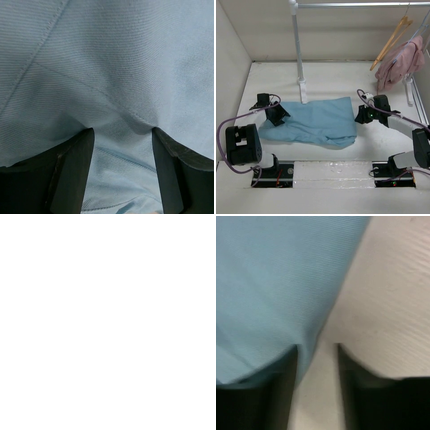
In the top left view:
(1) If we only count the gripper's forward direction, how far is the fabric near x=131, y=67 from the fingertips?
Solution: It's 0.6 inches.
